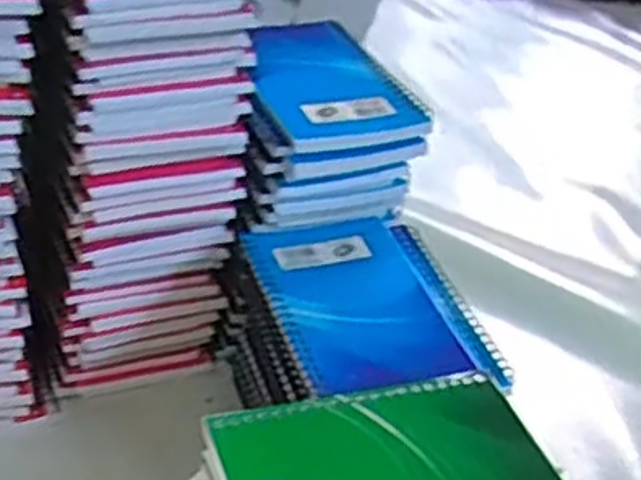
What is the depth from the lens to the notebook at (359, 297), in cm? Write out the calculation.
Edge pixels: (240, 240), (509, 388)
True size across the view ~ 15.4 cm
Size in pixels = sqrt((509 - 240)**2 + (388 - 240)**2) = 307 px
Focal length ~ 970 px
Distance from the camera = focal length * true size / size in pixels = 970 * 15.4 / 307 = 48.7 cm
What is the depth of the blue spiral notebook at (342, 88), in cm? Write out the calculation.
Edge pixels: (255, 114), (430, 114)
True size across the view ~ 9.7 cm
Size in pixels = 430 - 255 = 175 px
Distance from the camera = focal length * true size / size in pixels = 970 * 9.7 / 175 = 53.8 cm
